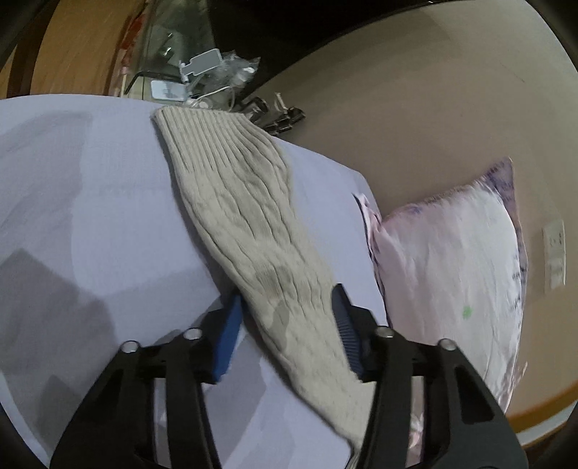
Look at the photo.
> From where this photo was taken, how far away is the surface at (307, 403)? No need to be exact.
Approx. 0.14 meters.
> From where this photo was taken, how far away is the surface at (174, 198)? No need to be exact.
Approx. 0.11 meters.
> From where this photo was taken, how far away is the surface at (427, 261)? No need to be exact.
Approx. 0.30 meters.
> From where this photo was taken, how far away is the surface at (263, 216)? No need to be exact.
Approx. 0.13 meters.
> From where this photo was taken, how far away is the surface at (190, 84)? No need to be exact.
Approx. 0.42 meters.
